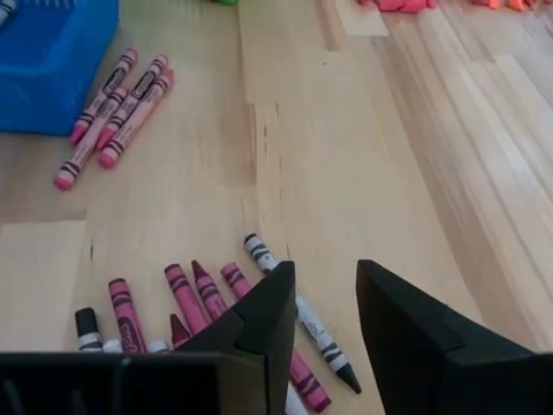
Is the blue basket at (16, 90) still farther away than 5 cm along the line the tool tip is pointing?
Yes
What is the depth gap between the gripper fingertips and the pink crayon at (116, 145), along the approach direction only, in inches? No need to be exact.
5 in along the approach axis.
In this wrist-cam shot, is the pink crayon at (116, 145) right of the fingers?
No
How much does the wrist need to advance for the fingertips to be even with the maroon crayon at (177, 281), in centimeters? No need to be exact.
About 6 cm.
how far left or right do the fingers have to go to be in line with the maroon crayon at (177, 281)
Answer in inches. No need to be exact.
Maybe 3 in to the left.
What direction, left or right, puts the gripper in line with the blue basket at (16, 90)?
That's left.
